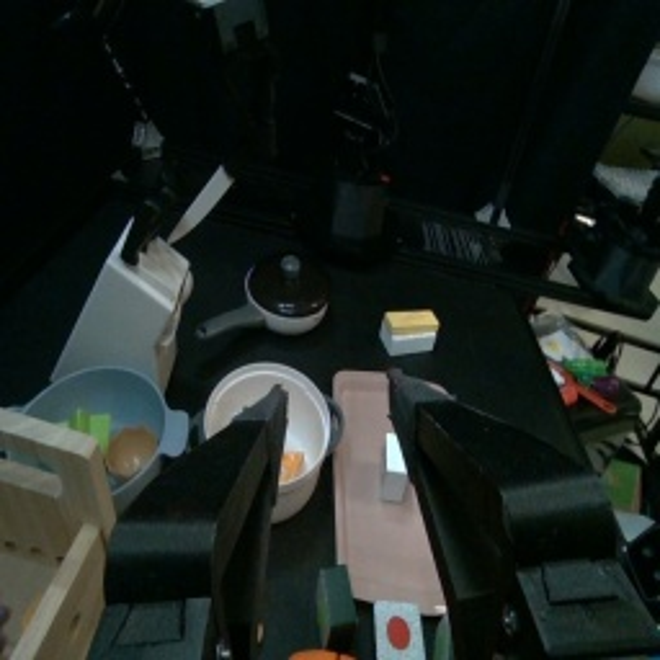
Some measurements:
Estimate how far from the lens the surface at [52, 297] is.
The image puts the surface at [52, 297] at a depth of 0.562 m.
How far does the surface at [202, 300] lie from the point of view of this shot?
Relative to the camera, the surface at [202, 300] sits at a depth of 0.600 m.
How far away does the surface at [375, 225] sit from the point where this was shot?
The distance from the camera to the surface at [375, 225] is 0.767 m.
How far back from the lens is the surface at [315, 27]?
The surface at [315, 27] has a depth from the camera of 0.805 m.
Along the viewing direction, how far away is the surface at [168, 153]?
Seen from the camera, the surface at [168, 153] lies at a depth of 0.955 m.
